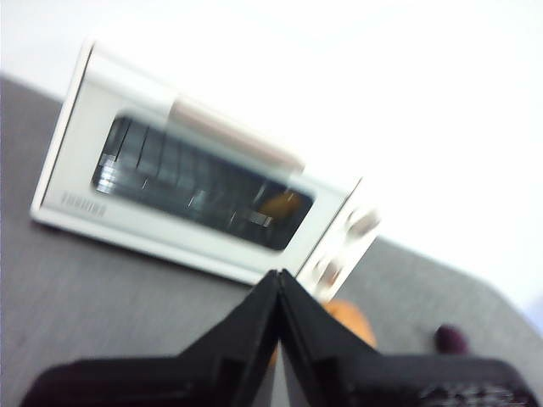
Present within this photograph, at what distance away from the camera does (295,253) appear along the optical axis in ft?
1.516

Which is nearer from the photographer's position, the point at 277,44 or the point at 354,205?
the point at 354,205

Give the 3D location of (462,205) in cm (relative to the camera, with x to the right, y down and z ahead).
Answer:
(46.1, 0.4, 96.5)

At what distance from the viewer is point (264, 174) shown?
400 mm

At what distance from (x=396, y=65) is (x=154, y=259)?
58.8cm

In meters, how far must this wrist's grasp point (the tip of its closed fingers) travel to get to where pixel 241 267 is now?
0.341

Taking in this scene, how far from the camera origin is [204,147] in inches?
14.69

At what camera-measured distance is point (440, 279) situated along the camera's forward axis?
92.0 centimetres

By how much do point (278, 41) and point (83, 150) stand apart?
0.456 meters

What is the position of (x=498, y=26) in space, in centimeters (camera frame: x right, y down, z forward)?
(42.7, -34.4, 74.7)

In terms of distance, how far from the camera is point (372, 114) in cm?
80.0

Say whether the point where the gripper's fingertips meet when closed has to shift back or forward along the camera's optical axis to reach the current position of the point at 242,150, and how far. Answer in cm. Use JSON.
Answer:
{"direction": "forward", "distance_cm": 25.6}

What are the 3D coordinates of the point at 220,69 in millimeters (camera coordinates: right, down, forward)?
(-105, -244, 702)

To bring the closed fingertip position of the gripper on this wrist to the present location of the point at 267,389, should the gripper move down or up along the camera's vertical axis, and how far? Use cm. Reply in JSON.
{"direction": "down", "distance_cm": 1.9}

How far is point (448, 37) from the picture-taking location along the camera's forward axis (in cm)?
74.3

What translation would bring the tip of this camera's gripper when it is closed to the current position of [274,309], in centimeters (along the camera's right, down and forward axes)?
(-0.2, -0.1, -1.6)

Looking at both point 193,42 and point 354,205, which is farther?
point 193,42

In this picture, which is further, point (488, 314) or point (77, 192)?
point (488, 314)

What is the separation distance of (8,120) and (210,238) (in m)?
0.364

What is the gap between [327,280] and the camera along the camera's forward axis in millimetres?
477

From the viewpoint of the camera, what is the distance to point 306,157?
0.397 m

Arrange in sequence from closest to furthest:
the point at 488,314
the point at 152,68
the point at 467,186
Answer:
the point at 152,68, the point at 488,314, the point at 467,186

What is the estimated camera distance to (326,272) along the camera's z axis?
47.6 cm

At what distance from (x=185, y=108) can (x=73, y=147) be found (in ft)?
0.351

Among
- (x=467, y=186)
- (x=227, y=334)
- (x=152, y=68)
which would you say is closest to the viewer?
(x=227, y=334)

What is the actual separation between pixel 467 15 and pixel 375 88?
0.207 m

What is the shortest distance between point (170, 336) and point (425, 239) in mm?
799
